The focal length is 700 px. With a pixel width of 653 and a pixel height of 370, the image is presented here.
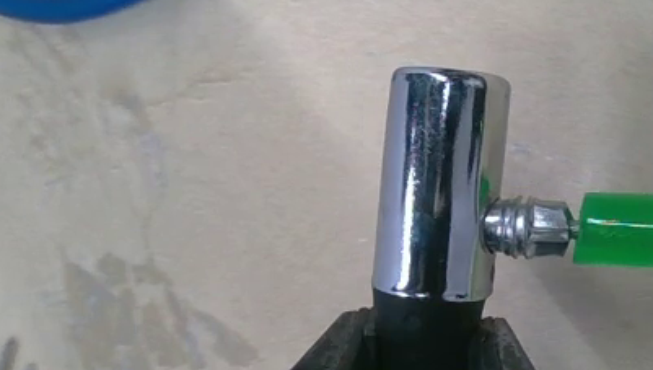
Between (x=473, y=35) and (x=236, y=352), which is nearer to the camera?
(x=473, y=35)

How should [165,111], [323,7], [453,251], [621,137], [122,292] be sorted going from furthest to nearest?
[122,292], [165,111], [323,7], [621,137], [453,251]

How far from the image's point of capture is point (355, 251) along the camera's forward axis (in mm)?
221

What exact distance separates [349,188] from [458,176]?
106mm

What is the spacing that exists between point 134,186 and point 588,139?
186mm

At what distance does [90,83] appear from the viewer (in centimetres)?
30.5

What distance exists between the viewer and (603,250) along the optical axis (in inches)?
4.51

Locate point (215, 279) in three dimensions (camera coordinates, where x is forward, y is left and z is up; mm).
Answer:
(265, 39, -35)

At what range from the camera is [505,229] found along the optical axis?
0.117m

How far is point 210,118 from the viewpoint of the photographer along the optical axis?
0.260m

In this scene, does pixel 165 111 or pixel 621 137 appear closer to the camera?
pixel 621 137

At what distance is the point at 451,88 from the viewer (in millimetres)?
116

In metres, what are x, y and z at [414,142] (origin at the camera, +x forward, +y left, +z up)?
(0.118, -0.015, 0.007)

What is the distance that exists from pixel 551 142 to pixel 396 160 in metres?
0.072

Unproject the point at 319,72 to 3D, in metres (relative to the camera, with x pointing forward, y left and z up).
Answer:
(0.226, 0.001, 0.035)

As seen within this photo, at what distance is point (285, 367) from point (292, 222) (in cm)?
5.1

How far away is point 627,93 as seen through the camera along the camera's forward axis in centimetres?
16.2

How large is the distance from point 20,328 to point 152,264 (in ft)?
0.357

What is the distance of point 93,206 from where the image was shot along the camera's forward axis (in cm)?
31.1

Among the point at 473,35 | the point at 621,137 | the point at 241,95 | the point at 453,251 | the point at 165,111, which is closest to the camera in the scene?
the point at 453,251

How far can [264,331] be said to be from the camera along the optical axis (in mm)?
251

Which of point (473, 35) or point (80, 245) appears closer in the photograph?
point (473, 35)

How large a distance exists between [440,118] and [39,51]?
0.255 metres
